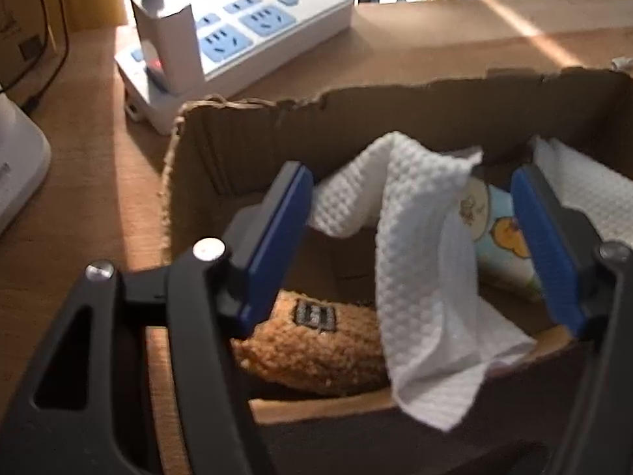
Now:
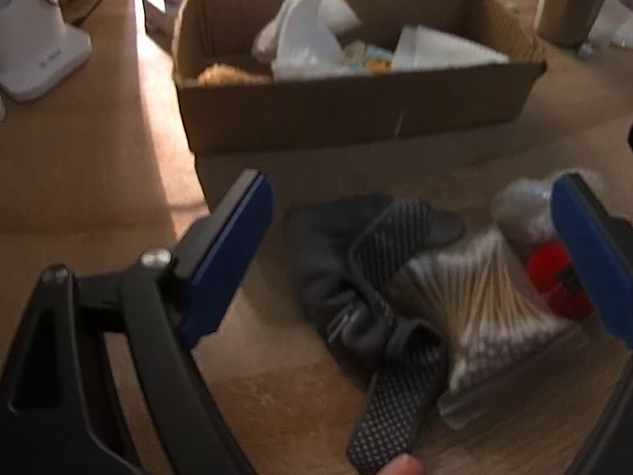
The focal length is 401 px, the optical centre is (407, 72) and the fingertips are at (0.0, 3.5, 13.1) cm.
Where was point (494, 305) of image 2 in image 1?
out of view
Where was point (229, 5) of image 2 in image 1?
[252, 129]
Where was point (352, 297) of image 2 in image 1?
out of view
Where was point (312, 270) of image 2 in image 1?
out of view
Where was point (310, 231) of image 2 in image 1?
out of view
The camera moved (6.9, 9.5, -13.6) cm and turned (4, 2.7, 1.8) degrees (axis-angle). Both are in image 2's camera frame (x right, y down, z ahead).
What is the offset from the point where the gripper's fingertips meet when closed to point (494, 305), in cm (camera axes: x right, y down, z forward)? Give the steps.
Match in image 1: out of view, so can't triangulate
Depth by eye ≈ 16.6 cm
Right of the camera ≈ 4.2 cm
Down from the camera ≈ 11.2 cm
Offset = (right, down, depth) - fingertips = (4.2, 11.2, 16.6) - (0.0, 3.5, 13.1) = (4.2, 7.7, 3.5) cm
Between the fingers? no
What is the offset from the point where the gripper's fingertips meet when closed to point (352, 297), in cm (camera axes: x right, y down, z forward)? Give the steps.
Match in image 1: out of view, so can't triangulate
Depth by eye ≈ 16.2 cm
Right of the camera ≈ -2.5 cm
Down from the camera ≈ 10.3 cm
Offset = (right, down, depth) - fingertips = (-2.5, 10.3, 16.2) - (0.0, 3.5, 13.1) = (-2.5, 6.8, 3.1) cm
Between the fingers? no
